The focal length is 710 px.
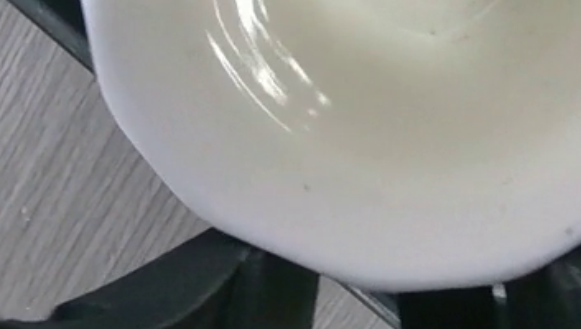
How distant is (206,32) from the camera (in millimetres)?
105

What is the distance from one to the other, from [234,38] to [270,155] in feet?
0.06

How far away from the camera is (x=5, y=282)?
24.9 centimetres

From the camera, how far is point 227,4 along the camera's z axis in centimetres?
10.5

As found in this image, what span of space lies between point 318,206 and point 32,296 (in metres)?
0.17

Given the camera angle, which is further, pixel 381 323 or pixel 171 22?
pixel 381 323

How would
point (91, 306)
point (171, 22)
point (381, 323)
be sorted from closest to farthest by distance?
point (91, 306) → point (171, 22) → point (381, 323)

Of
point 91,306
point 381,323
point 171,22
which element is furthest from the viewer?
point 381,323

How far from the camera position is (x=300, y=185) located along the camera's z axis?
0.10 m

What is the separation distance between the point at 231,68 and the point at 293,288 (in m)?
0.04

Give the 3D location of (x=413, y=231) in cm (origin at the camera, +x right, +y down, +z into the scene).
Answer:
(1.7, 0.9, 10.0)

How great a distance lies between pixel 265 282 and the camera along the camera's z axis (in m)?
0.10

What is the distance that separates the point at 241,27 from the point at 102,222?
0.14 metres

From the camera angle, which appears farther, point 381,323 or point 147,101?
point 381,323

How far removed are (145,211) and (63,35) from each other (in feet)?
0.21

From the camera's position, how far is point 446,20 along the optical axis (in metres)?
0.11

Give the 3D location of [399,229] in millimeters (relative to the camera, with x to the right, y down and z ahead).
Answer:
(15, 9, 100)

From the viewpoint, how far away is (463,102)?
0.343 feet

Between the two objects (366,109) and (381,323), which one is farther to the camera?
(381,323)

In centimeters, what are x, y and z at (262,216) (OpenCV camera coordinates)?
(-0.3, 0.7, 10.2)

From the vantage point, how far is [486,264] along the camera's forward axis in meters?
0.10

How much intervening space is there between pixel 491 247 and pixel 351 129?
2.6cm

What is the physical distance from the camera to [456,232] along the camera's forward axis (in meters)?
0.10
